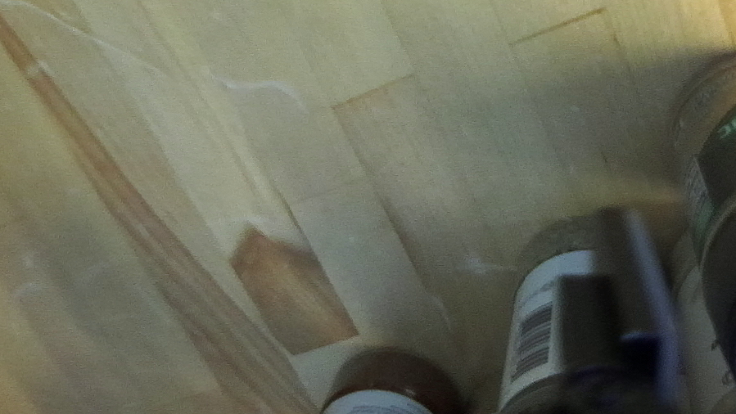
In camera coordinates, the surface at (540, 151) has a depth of 0.247 m.
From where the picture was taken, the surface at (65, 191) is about 0.290 m away.
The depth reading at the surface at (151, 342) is 0.308 m.
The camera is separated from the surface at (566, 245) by 0.241 m.
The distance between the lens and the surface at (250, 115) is 0.264 m.
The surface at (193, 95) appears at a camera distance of 0.265 m.
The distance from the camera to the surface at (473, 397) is 0.286 m.
